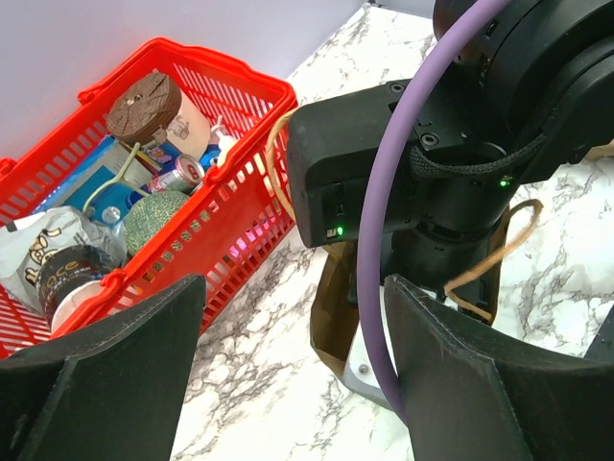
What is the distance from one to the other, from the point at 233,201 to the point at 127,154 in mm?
249

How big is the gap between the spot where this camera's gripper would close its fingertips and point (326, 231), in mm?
39

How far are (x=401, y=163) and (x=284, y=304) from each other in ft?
1.451

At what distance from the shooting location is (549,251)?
1.693ft

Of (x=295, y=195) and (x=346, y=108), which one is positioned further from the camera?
(x=295, y=195)

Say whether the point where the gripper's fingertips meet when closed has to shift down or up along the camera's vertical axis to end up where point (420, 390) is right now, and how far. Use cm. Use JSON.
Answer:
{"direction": "down", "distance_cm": 2.4}

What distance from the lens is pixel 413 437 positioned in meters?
0.110

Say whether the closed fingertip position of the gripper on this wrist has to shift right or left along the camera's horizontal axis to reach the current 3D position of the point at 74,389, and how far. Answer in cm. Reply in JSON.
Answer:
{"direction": "left", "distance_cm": 3.6}

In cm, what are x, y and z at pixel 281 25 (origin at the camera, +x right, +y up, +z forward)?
(-5.8, 43.2, 77.0)

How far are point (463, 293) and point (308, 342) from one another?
12.92 inches

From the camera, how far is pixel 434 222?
21.0 cm

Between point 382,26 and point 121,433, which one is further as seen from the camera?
point 382,26

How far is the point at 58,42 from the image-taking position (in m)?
0.516

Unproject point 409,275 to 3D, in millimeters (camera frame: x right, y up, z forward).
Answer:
(69, -28, 259)

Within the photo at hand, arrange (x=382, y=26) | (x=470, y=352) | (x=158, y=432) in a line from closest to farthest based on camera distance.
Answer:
(x=470, y=352) < (x=158, y=432) < (x=382, y=26)

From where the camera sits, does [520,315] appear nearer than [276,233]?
Yes

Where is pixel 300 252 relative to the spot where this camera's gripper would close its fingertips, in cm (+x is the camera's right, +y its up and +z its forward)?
(-0.8, -0.9, 46.6)

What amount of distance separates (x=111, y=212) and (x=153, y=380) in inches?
23.55

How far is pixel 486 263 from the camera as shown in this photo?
253mm

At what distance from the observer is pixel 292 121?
17.2 cm

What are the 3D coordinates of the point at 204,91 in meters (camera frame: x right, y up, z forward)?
(-0.169, 0.231, 0.602)

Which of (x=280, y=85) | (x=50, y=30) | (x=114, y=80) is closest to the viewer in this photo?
(x=280, y=85)

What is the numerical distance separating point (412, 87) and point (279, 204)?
454 millimetres

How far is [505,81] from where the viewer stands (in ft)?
0.437

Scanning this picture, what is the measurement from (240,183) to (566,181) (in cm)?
48.1

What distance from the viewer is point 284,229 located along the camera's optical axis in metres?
0.617

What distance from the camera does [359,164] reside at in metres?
0.160
